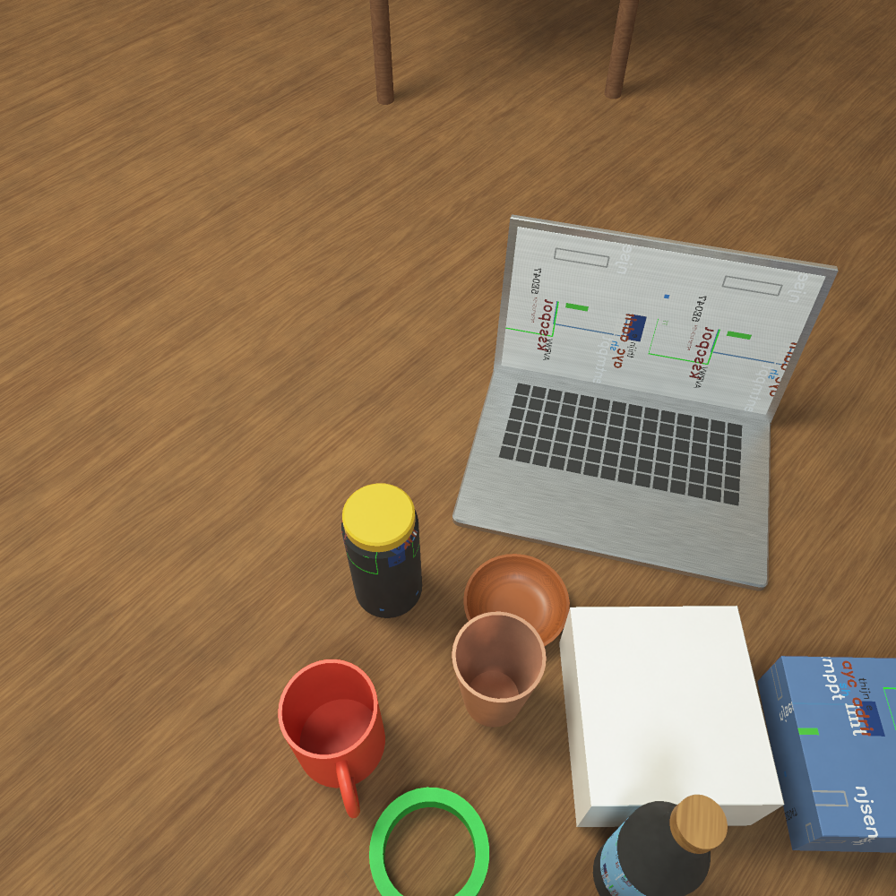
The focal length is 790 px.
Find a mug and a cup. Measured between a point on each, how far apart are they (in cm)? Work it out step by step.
Mug: pixel (332, 725), depth ≈ 72.8 cm
Cup: pixel (497, 666), depth ≈ 74.8 cm
Offset in the image plane ≈ 16.0 cm
Depth offset = 74.8 - 72.8 = 2.0 cm
Total distance = √(offset in the image plane² + depth offset²) = √(16.0² + 2.0²) = 16.1 cm
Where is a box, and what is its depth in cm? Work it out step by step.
Position in the image: (664, 713)
Opposite edges: (568, 725), (759, 707)
Size in the image = √((759 - 568)² + (725 - 707)²) = 192 px
Actual size ≈ 15.9 cm
Distance = focal length · actual size / size in the image = 790 · 15.9 / 192 = 65.4 cm
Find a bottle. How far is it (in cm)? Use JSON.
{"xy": [661, 848], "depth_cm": 50.9}
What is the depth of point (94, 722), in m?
0.73
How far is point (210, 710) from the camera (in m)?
0.74
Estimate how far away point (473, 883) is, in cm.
63.6
